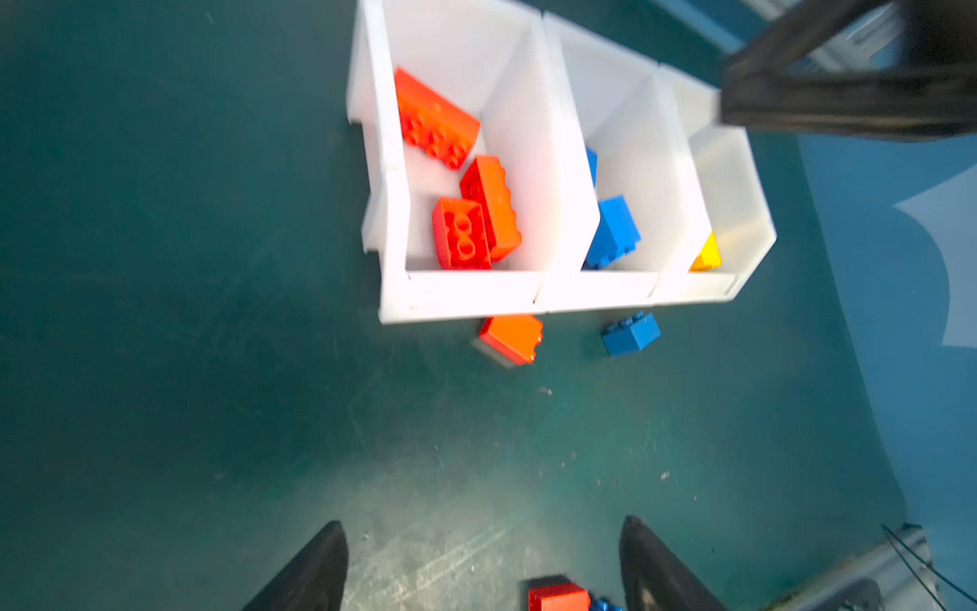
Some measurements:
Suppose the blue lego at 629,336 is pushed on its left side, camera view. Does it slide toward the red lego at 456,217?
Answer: no
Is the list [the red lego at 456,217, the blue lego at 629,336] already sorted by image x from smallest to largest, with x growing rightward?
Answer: yes
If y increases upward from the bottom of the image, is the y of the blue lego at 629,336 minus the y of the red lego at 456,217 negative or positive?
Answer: negative
